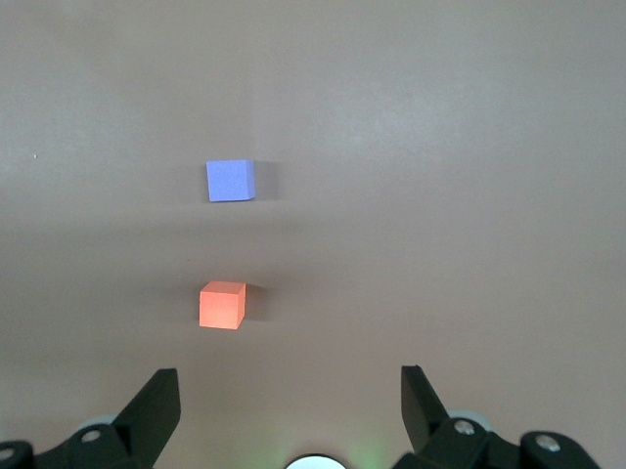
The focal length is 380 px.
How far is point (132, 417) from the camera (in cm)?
11.5
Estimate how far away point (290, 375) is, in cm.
69.2
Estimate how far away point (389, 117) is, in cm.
59.5
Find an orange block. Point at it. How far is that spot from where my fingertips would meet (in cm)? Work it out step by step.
Where the fingertips would meet: pixel (290, 373), depth ≈ 16.4 cm
Orange block: pixel (222, 298), depth ≈ 60.4 cm
Ahead = object depth - fingertip depth = 60.4 - 16.4 = 44.0 cm
Right of the fingertips ≈ -13.8 cm
Down from the fingertips ≈ 4.0 cm
Total distance = sqrt(ahead^2 + right^2 + down^2) = sqrt(44.0^2 + (-13.8)^2 + 4.0^2) = 46.3 cm
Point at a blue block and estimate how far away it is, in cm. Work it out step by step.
Position in the image: (231, 178)
Opposite edges: (230, 160), (230, 200)
Apparent size = 200 - 160 = 40 px
True size ≈ 6.0 cm
Depth = focal length * true size / apparent size = 380 * 6.0 / 40 = 57.0 cm
